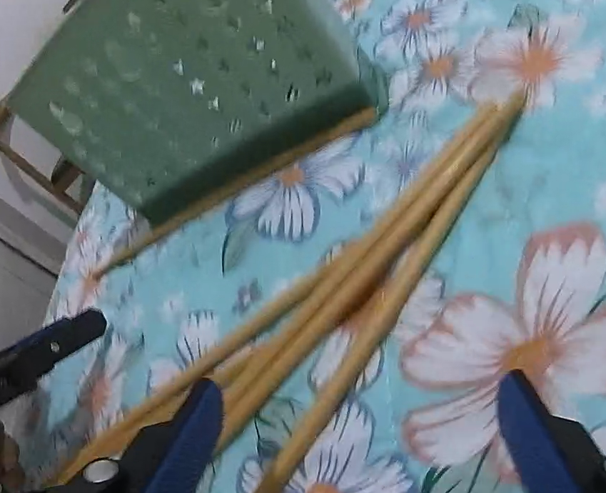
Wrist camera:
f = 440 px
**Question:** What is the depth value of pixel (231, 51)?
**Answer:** 0.196 metres

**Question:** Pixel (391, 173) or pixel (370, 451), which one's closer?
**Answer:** pixel (370, 451)

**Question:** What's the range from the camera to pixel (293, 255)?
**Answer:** 0.189 metres

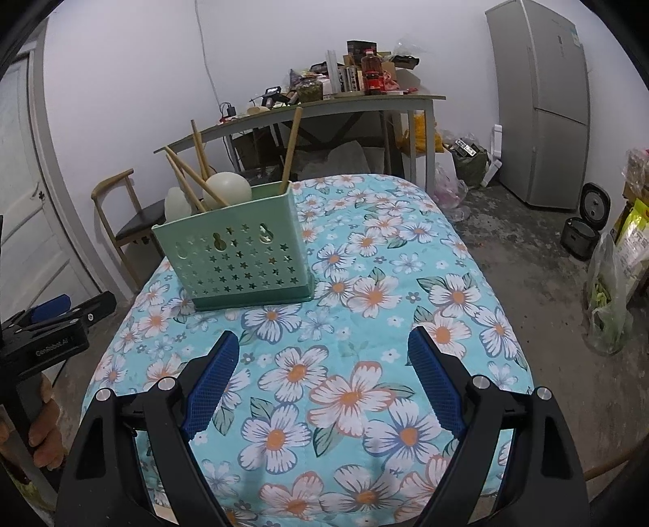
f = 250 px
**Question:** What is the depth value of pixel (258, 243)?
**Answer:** 0.273 metres

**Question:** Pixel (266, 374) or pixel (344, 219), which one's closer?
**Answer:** pixel (266, 374)

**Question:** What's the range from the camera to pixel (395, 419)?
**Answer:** 0.179 metres

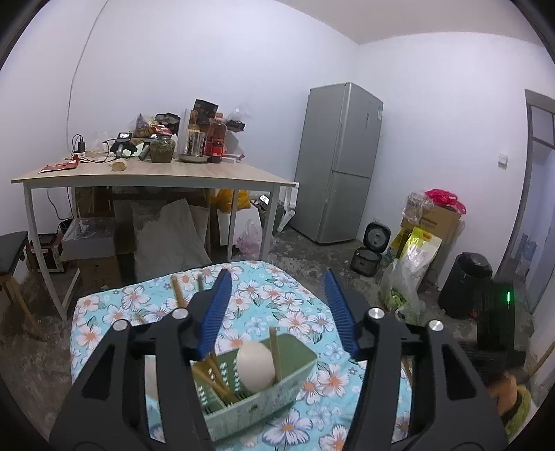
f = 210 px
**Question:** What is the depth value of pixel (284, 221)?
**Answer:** 2.257 metres

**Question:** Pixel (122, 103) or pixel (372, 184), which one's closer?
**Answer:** pixel (122, 103)

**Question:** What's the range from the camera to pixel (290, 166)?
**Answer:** 2.389 metres

